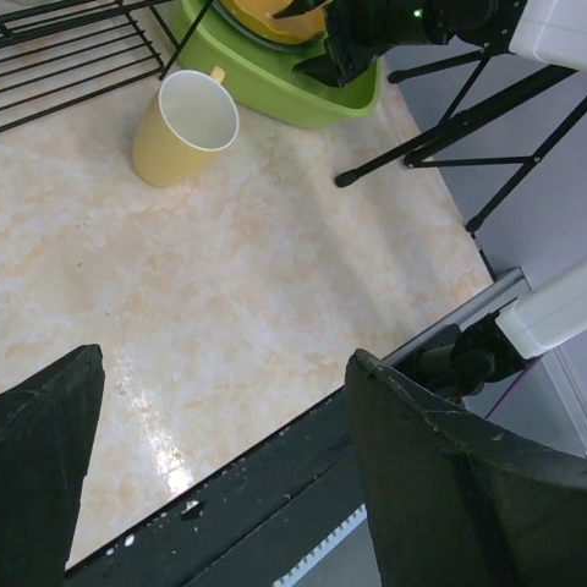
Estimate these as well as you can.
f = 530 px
From where the picture was taken, the yellow mug at column 165, row 158 is about 0.489 m away.
The off-center distance of the yellow mug at column 165, row 158 from the gripper centerline is 0.050 m to the left.
